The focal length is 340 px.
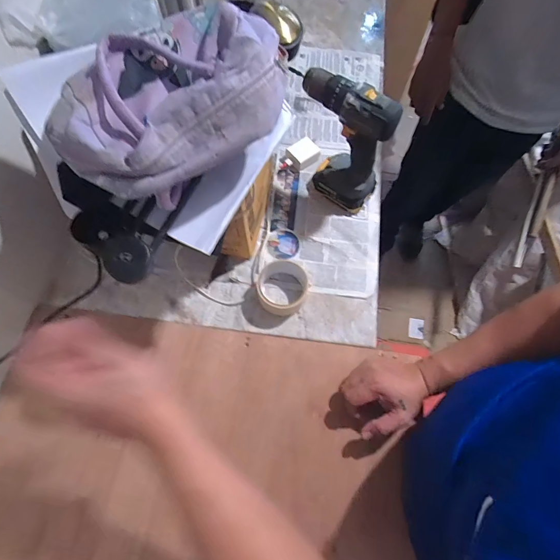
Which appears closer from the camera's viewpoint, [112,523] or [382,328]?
[112,523]

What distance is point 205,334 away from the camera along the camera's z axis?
0.58m

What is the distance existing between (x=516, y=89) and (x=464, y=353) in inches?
27.18

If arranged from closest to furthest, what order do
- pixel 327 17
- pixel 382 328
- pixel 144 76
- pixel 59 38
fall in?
pixel 144 76 < pixel 59 38 < pixel 327 17 < pixel 382 328

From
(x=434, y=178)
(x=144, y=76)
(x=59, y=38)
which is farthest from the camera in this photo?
(x=434, y=178)

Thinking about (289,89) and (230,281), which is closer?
(230,281)

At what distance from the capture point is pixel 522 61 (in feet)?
2.42

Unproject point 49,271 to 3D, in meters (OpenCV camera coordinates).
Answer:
(-0.375, -0.013, 0.558)

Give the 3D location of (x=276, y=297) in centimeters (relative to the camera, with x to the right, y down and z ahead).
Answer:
(-0.6, 3.1, 61.3)

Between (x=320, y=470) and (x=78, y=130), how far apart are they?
53.2cm

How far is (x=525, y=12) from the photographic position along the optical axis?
655mm

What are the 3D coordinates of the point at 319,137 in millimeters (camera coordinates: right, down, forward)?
(85, -308, 745)

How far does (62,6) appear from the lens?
0.53 meters

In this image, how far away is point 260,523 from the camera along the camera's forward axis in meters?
0.32

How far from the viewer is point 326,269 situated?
24.71 inches

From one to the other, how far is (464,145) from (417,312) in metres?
0.78

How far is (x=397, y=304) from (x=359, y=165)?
1.06 m

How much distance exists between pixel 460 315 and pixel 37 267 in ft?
4.95

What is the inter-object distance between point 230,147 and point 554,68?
0.82m

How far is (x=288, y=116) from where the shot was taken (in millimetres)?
435

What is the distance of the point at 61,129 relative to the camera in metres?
0.33

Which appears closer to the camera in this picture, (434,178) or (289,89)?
(289,89)

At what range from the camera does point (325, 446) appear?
522 mm
